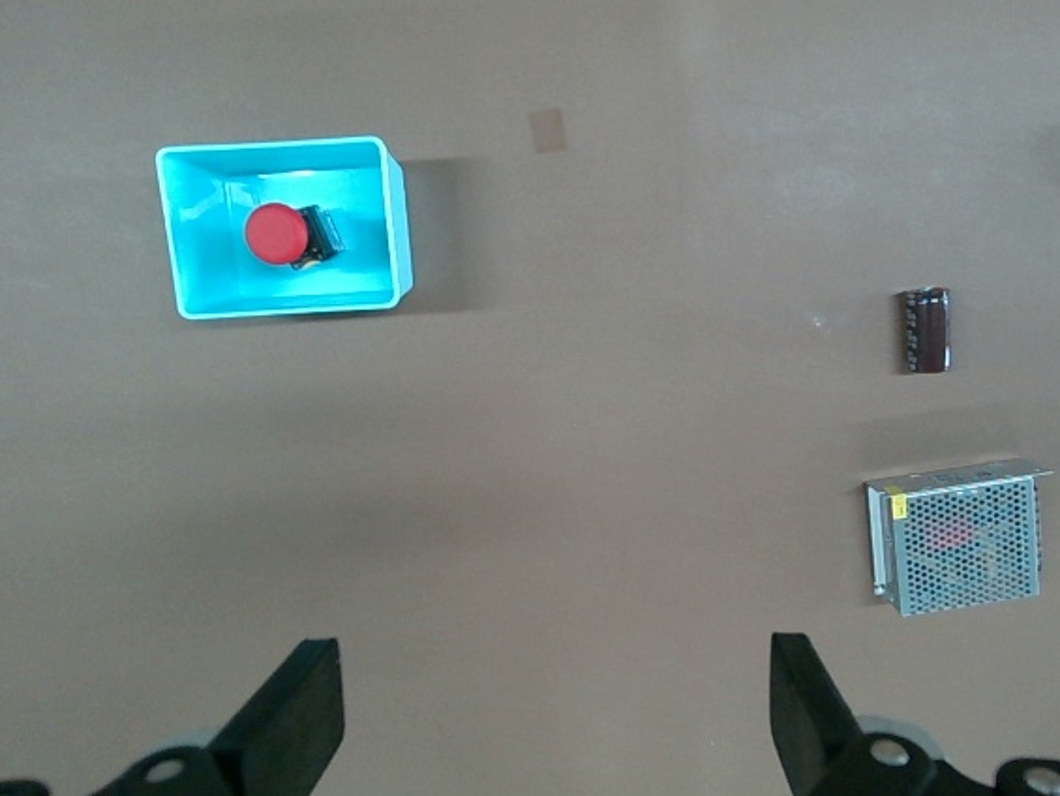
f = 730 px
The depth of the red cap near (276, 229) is 0.457m.
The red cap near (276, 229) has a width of 0.040m.
